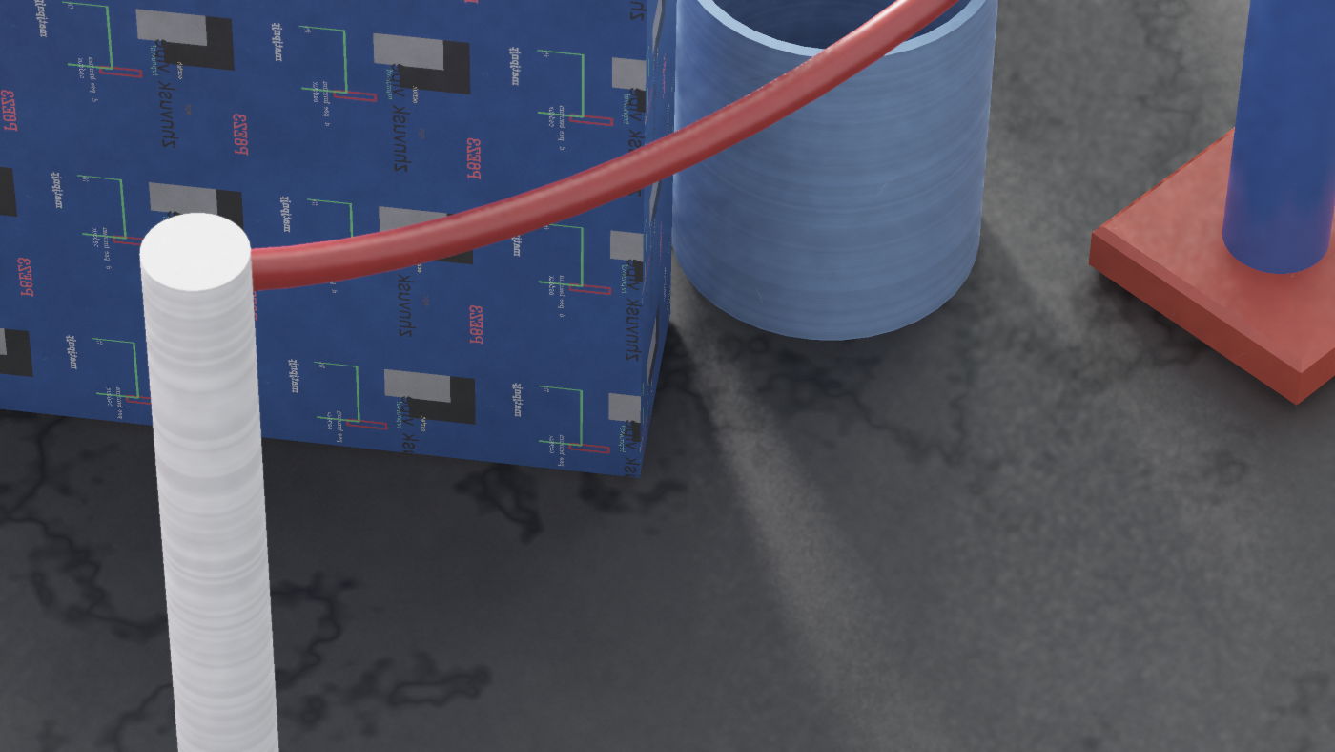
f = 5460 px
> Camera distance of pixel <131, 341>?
It's roughly 4.2 feet from the lens.
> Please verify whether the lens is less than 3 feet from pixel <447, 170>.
no
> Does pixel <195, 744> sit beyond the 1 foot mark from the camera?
yes
